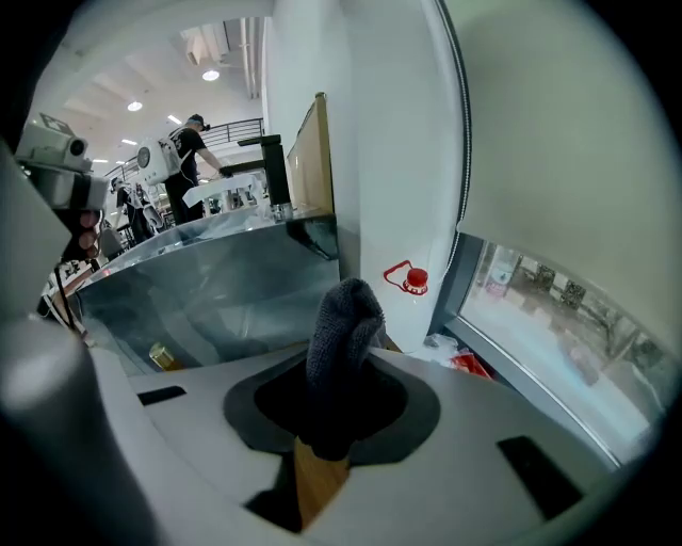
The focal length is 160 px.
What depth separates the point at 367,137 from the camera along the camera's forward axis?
0.165m

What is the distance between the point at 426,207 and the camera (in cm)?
25.0

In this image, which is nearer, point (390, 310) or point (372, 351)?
point (372, 351)

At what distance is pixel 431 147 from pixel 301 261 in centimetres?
27.3

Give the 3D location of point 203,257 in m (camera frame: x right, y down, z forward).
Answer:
(-0.155, -0.011, 0.150)

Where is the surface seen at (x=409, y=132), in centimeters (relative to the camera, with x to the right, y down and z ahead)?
(10.2, -19.5, 18.1)

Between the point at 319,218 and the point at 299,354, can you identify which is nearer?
the point at 299,354

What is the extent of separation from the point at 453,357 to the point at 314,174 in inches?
22.99

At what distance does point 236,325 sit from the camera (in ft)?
0.654

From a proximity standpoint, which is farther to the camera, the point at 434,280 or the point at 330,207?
the point at 434,280

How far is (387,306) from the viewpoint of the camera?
0.973 ft

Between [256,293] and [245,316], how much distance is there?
0.135 ft

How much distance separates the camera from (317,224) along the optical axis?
18.6cm

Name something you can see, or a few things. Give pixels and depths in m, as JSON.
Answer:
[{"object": "cloth", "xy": [342, 319], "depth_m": 0.078}]

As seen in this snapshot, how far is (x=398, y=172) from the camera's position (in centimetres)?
20.2

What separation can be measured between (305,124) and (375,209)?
28.0 centimetres

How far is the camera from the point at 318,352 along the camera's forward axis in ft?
0.240

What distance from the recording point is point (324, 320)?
0.078 m
